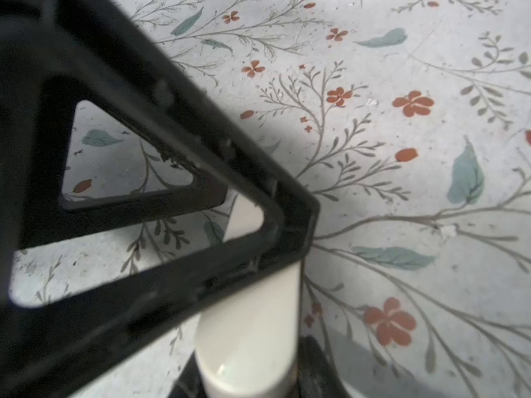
range to the small cream-white stapler at [249, 361] from gripper tips: 0.033 meters.
